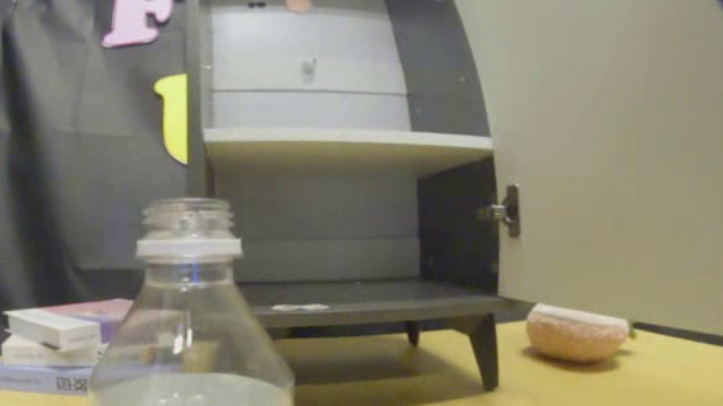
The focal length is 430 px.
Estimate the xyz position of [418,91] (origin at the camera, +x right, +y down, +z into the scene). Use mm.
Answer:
(119, -227, 760)

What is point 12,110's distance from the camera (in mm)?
834

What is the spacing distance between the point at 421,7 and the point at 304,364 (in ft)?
2.325

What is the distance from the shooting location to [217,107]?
2.327 feet

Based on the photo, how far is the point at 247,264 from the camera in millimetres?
681

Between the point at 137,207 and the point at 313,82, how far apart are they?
53.7cm

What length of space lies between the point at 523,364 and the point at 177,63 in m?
1.150

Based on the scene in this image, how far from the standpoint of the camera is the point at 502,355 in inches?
26.06

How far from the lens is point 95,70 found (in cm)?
98.1

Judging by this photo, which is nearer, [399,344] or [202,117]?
[202,117]

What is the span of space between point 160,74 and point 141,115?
0.160m

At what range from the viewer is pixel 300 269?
0.705 meters

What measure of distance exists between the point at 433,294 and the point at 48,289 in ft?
2.864

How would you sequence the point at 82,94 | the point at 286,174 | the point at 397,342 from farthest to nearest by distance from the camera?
the point at 82,94 → the point at 397,342 → the point at 286,174

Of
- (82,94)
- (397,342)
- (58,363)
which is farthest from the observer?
(82,94)

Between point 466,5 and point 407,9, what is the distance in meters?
0.256

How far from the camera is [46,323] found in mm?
406

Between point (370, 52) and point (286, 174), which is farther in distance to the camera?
point (370, 52)

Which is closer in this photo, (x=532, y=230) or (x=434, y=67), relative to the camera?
(x=532, y=230)

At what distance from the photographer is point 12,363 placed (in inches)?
14.13

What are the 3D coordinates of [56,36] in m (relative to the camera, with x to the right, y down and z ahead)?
(-0.876, -0.636, 0.969)

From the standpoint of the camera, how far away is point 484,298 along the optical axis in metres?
0.494

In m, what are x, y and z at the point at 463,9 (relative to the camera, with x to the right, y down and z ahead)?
(0.172, -0.298, 0.533)
